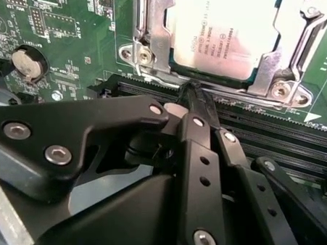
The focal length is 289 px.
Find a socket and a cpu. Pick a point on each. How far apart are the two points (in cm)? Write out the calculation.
Socket: pixel (155, 35), depth ≈ 13.8 cm
Cpu: pixel (223, 24), depth ≈ 12.4 cm
Offset in the image plane ≈ 3.0 cm
Depth offset = 13.8 - 12.4 = 1.4 cm
Distance = sqrt(offset in the image plane^2 + depth offset^2) = sqrt(3.0^2 + 1.4^2) = 3.3 cm
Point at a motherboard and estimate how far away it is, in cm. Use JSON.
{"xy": [68, 13], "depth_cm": 15.3}
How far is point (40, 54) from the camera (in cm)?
17.8
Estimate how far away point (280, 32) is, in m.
0.120
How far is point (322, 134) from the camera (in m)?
0.152
